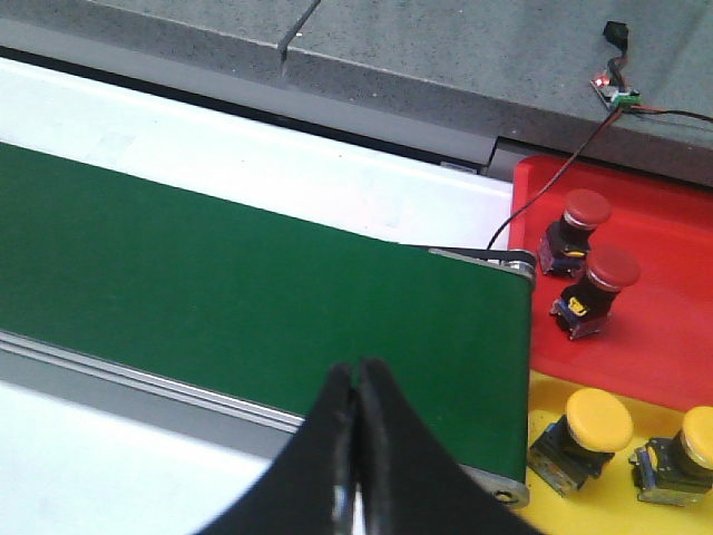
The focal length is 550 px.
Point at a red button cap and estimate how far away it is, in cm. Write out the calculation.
Location: (613, 266)
Edges: (587, 268), (638, 268)
Size in the image = 638 - 587 = 51 px
True size ≈ 3.6 cm
Distance from the camera = focal length · true size / size in the image = 550 · 3.6 / 51 = 38.8 cm
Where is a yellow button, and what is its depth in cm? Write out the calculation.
Location: (599, 422)
Edges: (567, 420), (631, 420)
Size in the image = 631 - 567 = 64 px
True size ≈ 3.7 cm
Distance from the camera = focal length · true size / size in the image = 550 · 3.7 / 64 = 31.8 cm
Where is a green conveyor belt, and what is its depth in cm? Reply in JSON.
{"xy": [194, 289], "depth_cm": 35.6}
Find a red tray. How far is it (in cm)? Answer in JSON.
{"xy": [652, 353], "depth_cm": 44.5}
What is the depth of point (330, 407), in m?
0.091
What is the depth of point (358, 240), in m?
0.396
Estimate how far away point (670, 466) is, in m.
0.343
